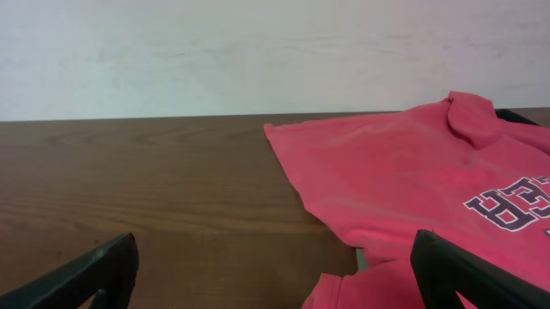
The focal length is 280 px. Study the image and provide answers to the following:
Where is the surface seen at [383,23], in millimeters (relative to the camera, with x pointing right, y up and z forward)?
(205, 239, 510)

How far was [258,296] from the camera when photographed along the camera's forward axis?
260 millimetres

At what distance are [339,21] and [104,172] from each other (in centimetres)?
49.1

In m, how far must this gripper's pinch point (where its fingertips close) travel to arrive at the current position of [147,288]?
0.237

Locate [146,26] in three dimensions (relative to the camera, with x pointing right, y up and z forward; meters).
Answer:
(-0.250, 0.253, 0.549)

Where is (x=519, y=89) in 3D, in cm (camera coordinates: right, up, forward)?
(49.0, 12.6, 54.7)

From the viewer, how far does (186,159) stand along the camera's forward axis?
480 millimetres

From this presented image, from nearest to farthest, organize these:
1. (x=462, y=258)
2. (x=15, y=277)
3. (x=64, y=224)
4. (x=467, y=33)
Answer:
(x=462, y=258)
(x=15, y=277)
(x=64, y=224)
(x=467, y=33)

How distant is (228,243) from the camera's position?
12.46 inches

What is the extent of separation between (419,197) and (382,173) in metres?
0.066

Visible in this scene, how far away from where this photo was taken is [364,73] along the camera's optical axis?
559 mm

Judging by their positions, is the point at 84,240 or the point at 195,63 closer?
the point at 84,240

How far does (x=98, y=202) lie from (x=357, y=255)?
13.81 inches

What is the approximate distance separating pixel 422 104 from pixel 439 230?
0.374 m

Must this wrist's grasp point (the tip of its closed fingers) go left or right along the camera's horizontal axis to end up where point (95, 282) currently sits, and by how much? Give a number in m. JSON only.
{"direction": "left", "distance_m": 0.047}

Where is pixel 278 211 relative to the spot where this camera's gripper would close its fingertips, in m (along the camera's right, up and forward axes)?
(0.007, -0.040, 0.261)

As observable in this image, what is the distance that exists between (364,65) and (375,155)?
0.696 feet

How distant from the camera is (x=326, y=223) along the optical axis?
12.80 inches

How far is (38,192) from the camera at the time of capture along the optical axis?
1.380ft

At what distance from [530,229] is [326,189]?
0.705 feet

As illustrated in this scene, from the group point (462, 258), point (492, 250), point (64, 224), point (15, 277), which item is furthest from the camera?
point (64, 224)

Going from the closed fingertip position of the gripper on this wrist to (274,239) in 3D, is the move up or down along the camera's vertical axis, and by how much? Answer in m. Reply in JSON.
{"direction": "down", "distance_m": 0.063}

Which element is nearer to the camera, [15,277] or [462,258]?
[462,258]

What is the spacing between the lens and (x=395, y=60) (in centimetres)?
54.1

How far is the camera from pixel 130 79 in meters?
0.609

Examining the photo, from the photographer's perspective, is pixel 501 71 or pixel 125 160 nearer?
pixel 125 160

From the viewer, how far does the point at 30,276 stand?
291 mm
